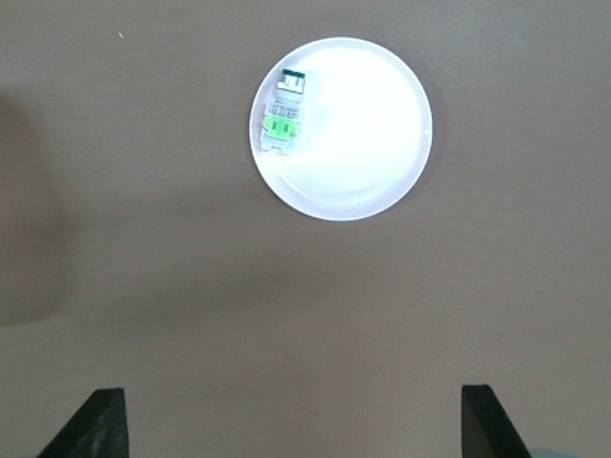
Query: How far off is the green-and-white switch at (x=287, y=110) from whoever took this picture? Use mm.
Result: The green-and-white switch at (x=287, y=110) lies at roughly 554 mm from the camera.
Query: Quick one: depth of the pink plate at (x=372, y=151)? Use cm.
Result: Along the camera's viewing axis, the pink plate at (x=372, y=151) is 58.4 cm out.
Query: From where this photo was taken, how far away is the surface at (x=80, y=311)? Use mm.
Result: The distance from the camera to the surface at (x=80, y=311) is 644 mm.
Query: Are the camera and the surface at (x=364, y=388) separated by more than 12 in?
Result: yes
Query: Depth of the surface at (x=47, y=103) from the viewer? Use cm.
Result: In this image, the depth of the surface at (x=47, y=103) is roughly 59.7 cm.
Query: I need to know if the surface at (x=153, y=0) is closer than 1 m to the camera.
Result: yes
